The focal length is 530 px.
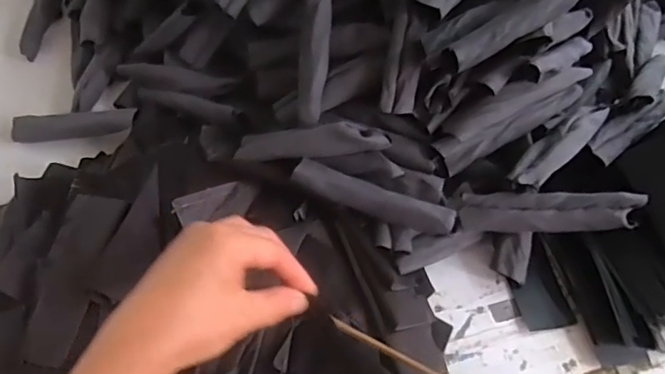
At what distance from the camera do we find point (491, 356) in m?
0.481

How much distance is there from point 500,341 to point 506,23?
275 millimetres

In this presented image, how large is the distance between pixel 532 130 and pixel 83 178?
439 mm

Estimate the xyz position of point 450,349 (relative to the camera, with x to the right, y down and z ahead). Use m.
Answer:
(0.102, 0.140, 0.483)

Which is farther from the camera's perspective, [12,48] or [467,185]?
[12,48]

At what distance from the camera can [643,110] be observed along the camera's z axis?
542 millimetres

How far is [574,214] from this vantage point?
478 millimetres

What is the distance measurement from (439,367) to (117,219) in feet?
1.020

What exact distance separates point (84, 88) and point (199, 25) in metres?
0.156

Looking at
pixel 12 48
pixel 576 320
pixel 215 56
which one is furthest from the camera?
pixel 12 48

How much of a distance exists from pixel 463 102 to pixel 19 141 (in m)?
0.485

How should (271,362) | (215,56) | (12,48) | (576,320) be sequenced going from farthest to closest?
1. (12,48)
2. (215,56)
3. (576,320)
4. (271,362)

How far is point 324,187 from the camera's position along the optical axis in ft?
1.628

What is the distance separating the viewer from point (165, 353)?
302 mm

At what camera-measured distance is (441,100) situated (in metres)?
0.507

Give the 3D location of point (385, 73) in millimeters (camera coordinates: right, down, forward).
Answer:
(50, -108, 503)

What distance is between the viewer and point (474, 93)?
19.54 inches

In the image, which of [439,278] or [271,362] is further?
[439,278]

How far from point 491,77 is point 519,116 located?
0.050m

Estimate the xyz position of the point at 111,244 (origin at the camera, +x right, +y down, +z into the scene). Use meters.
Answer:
(-0.198, 0.051, 0.472)

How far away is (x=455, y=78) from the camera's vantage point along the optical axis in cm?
50.5

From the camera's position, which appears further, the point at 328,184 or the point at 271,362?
the point at 328,184

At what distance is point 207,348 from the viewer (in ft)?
1.018
